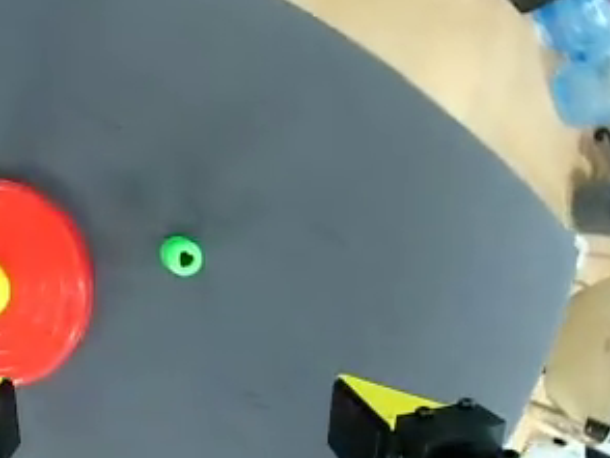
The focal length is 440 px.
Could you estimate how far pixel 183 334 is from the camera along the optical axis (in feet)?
1.14

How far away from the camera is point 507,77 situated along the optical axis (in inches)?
58.30

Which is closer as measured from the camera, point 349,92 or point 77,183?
point 77,183

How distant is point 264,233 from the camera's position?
14.64 inches

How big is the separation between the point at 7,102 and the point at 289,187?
25.1cm

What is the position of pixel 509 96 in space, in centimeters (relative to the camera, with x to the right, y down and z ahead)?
(80.0, -48.2, 148.3)

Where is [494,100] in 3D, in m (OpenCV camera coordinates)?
(0.716, -0.451, 1.451)

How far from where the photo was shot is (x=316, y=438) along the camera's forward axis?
15.64 inches

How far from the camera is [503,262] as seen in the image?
489 millimetres

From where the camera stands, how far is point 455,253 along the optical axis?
456 millimetres

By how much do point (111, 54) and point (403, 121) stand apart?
28.2 centimetres

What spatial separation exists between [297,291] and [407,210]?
138 millimetres

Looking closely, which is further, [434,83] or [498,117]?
[498,117]

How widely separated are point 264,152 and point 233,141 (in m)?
0.03

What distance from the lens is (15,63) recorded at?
0.29 m

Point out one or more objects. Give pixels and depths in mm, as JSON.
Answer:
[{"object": "green cylinder", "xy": [181, 255], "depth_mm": 306}]

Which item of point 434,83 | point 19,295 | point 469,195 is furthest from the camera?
point 434,83

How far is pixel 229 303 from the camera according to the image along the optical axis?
36.1 cm
